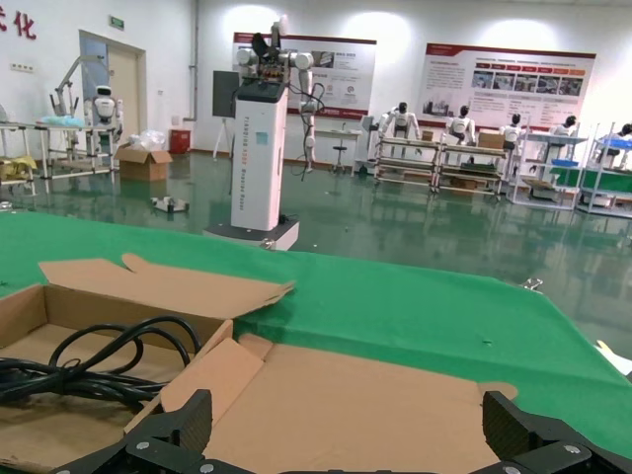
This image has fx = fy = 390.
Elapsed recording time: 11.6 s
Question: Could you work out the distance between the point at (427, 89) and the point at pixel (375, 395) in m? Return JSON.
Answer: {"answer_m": 6.83}

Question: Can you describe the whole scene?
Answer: In the foreground, an open cardboard box holding coiled cable sits on a green-covered surface, with dark gripper fingers at the bottom edge. Behind it, a tall robot stands on a glossy floor. Further back are more robots, shelves and large posters on a white wall.

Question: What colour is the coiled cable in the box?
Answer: Black

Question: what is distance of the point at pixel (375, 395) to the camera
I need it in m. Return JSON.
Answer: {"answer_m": 0.40}

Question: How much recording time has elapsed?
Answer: 11.6 s

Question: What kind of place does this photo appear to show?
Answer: It appears to be a robotics lab or training room with a shiny floor.

